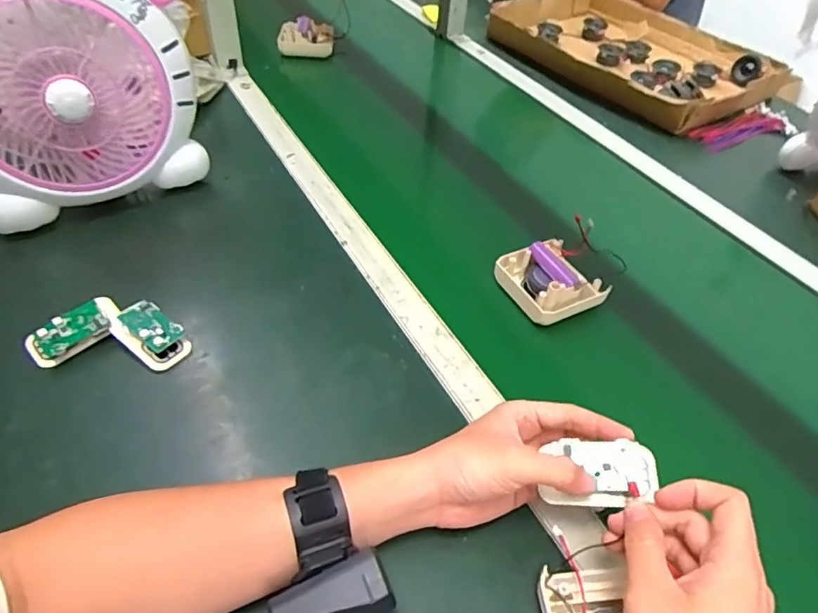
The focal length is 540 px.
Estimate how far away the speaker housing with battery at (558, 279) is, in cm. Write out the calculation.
Edge pixels: (494, 266), (612, 288)
Actual size ≈ 12.5 cm
Size in the image = √((612 - 494)² + (288 - 266)²) = 120 px
Distance = focal length × actual size / size in the image = 540 × 12.5 / 120 = 56.2 cm
